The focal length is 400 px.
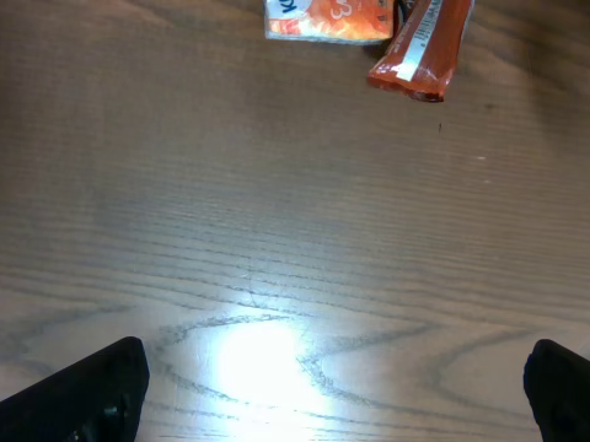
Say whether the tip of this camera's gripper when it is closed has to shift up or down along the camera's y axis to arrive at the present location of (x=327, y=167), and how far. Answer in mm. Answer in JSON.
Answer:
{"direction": "up", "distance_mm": 70}

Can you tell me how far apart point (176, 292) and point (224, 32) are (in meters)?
0.170

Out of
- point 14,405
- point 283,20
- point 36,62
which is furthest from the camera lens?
point 36,62

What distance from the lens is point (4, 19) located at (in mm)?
243

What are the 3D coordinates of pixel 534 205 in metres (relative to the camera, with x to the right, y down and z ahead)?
(0.176, -0.011, 0.277)

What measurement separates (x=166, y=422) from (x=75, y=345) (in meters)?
0.084

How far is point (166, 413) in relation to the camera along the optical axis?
29.4cm

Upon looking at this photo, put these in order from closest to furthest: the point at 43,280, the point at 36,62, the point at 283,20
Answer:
the point at 283,20 < the point at 36,62 < the point at 43,280

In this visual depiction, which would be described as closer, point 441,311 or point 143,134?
point 143,134

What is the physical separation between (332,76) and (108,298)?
20.8 centimetres

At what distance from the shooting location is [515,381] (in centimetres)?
30.3

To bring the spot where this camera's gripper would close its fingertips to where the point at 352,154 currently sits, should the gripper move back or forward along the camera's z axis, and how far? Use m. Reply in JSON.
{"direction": "forward", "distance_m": 0.170}

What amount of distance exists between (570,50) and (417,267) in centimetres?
18.5

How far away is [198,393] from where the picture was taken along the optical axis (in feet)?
0.961

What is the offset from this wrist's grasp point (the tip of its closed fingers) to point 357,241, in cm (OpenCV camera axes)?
(3.6, -2.0, 18.2)

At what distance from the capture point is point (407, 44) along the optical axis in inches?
8.53

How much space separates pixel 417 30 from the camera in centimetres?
21.5

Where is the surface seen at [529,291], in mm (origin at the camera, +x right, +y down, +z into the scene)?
(180, 55, 290)

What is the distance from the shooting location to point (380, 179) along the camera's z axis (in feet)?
0.883

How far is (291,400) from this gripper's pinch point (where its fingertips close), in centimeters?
22.6

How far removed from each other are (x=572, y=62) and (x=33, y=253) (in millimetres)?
382

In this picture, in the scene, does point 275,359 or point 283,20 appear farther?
point 275,359

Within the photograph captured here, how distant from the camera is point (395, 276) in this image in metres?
0.283

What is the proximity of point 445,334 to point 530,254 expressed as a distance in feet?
0.289

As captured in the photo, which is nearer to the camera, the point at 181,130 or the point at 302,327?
the point at 181,130

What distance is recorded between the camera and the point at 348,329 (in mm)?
289

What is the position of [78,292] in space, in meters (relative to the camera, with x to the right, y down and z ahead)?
(-0.141, 0.047, 0.275)
